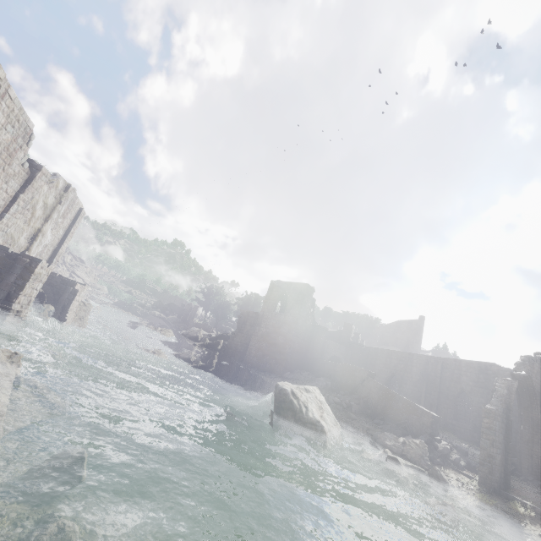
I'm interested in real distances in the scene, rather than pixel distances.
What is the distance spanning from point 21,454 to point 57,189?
810 inches

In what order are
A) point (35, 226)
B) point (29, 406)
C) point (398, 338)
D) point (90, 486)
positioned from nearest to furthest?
point (90, 486) < point (29, 406) < point (35, 226) < point (398, 338)

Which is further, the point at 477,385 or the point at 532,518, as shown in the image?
the point at 477,385

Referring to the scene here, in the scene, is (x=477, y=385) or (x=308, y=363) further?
(x=308, y=363)

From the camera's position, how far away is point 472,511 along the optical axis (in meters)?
11.6

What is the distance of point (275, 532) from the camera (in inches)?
314

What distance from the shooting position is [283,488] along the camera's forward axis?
10852 mm

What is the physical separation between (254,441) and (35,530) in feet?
33.8

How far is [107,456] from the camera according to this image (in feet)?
25.2

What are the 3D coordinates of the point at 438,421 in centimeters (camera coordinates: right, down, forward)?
(1117, 1004, 1800)

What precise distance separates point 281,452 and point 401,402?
1147 centimetres

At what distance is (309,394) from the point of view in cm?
1673

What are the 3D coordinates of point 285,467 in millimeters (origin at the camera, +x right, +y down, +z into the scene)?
(693, 9252, 12680)

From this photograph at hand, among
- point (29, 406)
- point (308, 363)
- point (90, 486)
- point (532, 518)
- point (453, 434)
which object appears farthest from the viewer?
point (308, 363)

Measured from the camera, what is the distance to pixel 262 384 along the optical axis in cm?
2638

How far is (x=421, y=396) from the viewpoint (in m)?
28.5

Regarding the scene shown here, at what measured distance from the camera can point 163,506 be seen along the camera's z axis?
7.04 metres

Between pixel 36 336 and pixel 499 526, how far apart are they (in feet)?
79.1

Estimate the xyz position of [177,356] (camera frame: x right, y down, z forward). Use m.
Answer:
(-10.58, 9.71, 30.62)

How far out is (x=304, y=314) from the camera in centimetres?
3325

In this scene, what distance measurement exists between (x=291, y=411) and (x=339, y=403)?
1035 cm

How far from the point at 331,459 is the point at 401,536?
5.19 metres
